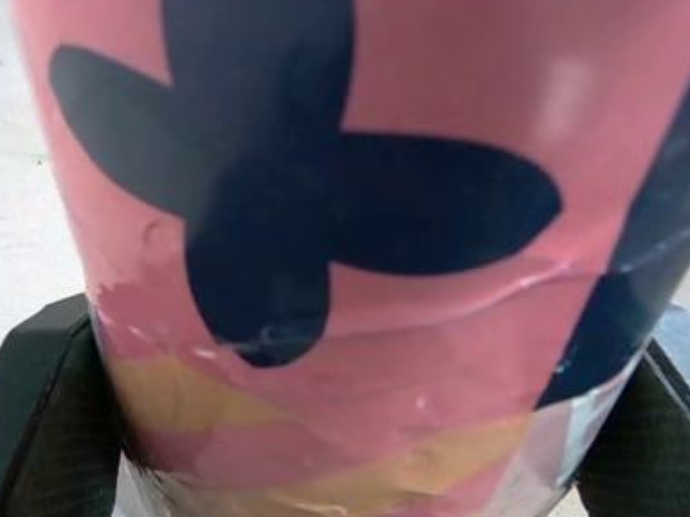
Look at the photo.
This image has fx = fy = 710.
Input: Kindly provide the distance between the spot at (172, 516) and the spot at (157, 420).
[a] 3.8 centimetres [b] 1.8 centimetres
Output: b
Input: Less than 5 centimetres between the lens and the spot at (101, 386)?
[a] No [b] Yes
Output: a
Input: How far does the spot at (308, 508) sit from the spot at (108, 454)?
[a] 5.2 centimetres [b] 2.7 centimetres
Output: b
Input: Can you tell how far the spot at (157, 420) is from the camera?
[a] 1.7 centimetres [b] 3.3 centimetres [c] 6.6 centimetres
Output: c
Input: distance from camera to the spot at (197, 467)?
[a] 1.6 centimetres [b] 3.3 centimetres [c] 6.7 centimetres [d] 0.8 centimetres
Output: c
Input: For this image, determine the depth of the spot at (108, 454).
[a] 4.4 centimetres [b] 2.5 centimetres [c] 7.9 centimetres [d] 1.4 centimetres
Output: c
